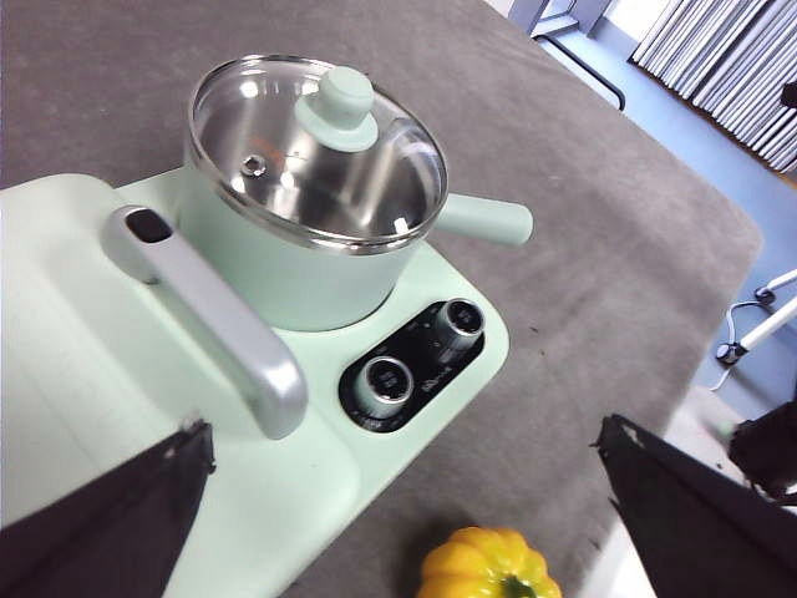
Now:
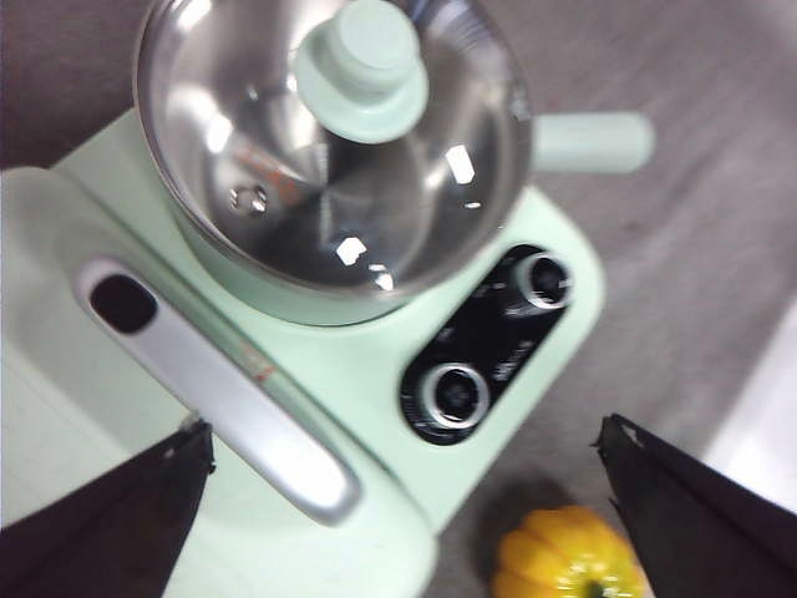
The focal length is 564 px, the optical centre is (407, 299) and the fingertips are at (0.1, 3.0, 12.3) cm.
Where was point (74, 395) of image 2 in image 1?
[92, 325]
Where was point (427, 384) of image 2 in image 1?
[364, 369]
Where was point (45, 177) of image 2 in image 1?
[97, 183]
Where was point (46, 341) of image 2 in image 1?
[68, 273]
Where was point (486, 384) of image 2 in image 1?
[413, 379]
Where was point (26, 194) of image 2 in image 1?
[80, 187]
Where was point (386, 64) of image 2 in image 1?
[355, 93]
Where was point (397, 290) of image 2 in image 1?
[346, 238]
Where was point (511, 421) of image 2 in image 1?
[434, 427]
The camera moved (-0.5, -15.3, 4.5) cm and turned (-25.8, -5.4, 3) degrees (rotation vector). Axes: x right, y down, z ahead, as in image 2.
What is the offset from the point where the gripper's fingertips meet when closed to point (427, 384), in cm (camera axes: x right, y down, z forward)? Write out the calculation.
Same point in image 1: (364, 369)
Lens distortion: small
With the camera's turn undone = (364, 369) rotated by (25.8, 5.4, -3) degrees = (414, 109)
Parallax in y = 109 - 384 = -275 px
Pixels from centre = 109 - 299 = -190 px
Depth = (focal length * move down - pixels from centre * move ahead) / parallax = (564 * (-15.3) - (-190) * 4.5) / (-275) = (-8629.2 - (-855)) / (-275) = -7774.2 / (-275) = 28.3 cm
Right of the camera = (x - centre x) * depth / focal length = (427 - 407) * 28.3 / 564 = 1.0 cm
Down from the camera = (y - centre y) * depth / focal length = (384 - 299) * 28.3 / 564 = 4.3 cm
From the fingertips = (right, down, depth) - fingertips = (1.0, 4.3, 28.3) - (0.1, 3.0, 12.3) = (0.9, 1.3, 16.0) cm
Between the fingers? no
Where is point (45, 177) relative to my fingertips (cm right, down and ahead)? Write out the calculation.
Same point in image 1: (97, 183)
Lens distortion: small
With the camera's turn undone = (97, 183) rotated by (25.8, 5.4, -3) degrees = (92, -96)
Parallax in y = -96 - 177 = -273 px
Pixels from centre = -96 - 299 = -395 px
Depth = (focal length * move down - pixels from centre * move ahead) / parallax = (564 * (-15.3) - (-395) * 4.5) / (-273) = (-8629.2 - (-1777.5)) / (-273) = -6851.7 / (-273) = 25.1 cm
Right of the camera = (x - centre x) * depth / focal length = (45 - 407) * 25.1 / 564 = -16.1 cm
Down from the camera = (y - centre y) * depth / focal length = (177 - 299) * 25.1 / 564 = -5.4 cm
From the fingertips = (right, down, depth) - fingertips = (-16.1, -5.4, 25.1) - (0.1, 3.0, 12.3) = (-16.2, -8.4, 12.8) cm
Between the fingers? no
